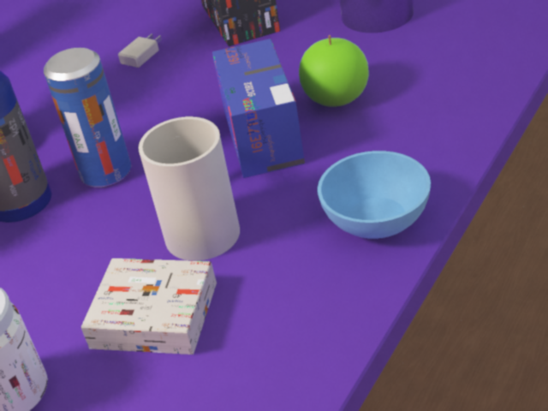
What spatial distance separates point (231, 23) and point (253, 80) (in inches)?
8.25

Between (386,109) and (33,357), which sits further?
(386,109)

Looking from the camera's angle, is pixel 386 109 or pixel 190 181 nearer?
pixel 190 181

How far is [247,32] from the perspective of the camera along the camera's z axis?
112.1 centimetres

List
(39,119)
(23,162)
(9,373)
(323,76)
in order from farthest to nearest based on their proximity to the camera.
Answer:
(39,119) > (323,76) > (23,162) > (9,373)

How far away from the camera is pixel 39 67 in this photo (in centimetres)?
115.0

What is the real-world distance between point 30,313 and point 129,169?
0.197 m

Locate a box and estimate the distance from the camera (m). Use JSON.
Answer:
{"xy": [150, 306], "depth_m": 0.771}

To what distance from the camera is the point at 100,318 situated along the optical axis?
2.519 feet

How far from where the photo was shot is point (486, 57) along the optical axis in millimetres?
1030

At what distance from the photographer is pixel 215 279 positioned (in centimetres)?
81.5

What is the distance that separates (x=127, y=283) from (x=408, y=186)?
0.869 ft

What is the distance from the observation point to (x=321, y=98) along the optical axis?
97.2 centimetres

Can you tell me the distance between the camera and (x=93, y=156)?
0.917m

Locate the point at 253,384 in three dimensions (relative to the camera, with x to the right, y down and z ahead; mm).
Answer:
(-16, 138, 729)

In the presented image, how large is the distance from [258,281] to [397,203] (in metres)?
0.150

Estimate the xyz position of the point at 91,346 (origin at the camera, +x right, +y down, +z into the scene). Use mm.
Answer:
(-150, 115, 778)

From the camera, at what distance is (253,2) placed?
1.100 meters
